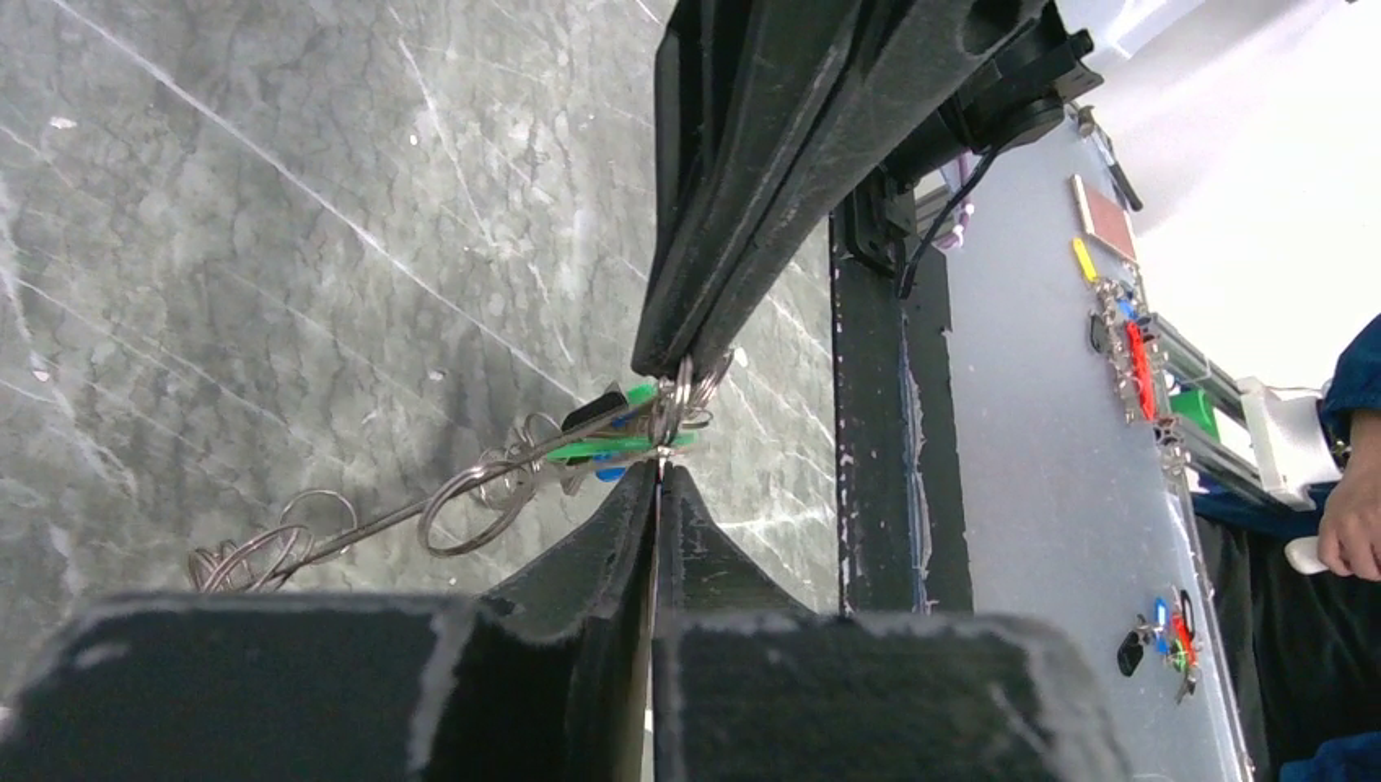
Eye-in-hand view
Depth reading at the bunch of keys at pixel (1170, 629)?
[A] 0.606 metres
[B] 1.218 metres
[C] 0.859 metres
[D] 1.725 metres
A
